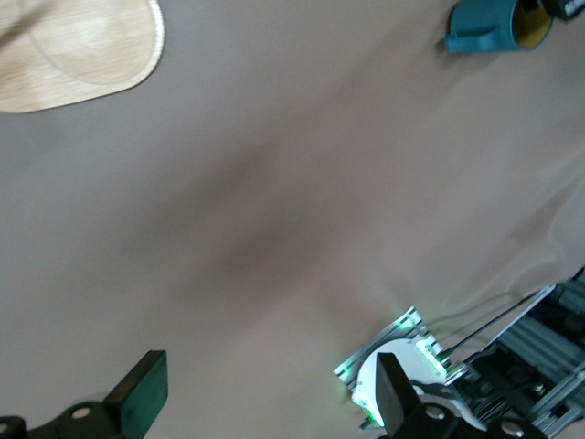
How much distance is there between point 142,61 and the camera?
38.4cm

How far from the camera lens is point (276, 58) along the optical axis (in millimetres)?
435

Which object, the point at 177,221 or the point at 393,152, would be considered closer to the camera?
the point at 177,221

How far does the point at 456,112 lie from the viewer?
554mm

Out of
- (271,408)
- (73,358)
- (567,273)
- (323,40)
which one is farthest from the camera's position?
(567,273)

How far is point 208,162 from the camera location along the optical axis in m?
0.45

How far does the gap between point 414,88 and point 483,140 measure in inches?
6.78

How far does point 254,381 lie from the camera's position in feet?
2.00

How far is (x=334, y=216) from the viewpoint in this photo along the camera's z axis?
545 mm

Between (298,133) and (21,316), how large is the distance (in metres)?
0.42

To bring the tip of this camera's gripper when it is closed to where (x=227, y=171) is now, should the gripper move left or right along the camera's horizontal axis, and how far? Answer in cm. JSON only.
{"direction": "left", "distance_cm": 7.9}

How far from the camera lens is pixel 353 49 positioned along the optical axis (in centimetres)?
46.4

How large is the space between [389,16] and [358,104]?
0.387 ft

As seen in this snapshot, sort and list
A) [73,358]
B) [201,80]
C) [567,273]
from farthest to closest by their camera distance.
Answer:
[567,273] → [73,358] → [201,80]

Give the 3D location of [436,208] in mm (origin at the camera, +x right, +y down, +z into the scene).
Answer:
(244, -25, 612)

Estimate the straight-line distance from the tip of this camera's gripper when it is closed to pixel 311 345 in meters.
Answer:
0.49

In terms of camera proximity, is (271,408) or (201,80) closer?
(201,80)

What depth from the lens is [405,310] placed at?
0.68m

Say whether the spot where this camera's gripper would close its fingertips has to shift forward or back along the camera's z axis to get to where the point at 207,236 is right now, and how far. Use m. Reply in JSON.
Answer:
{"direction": "forward", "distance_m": 0.323}

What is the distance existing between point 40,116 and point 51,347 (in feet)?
0.98

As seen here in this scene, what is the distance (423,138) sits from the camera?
1.808 ft

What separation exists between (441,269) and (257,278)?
35.9 cm

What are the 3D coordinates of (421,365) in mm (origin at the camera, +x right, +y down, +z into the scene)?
(232, 260, 646)

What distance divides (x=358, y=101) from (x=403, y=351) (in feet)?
1.51

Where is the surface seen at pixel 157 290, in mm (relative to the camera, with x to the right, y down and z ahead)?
(-191, 93, 490)

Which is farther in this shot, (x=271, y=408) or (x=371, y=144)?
(x=271, y=408)

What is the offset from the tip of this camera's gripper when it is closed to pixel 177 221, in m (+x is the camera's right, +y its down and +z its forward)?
(-0.144, -0.064, 0.301)
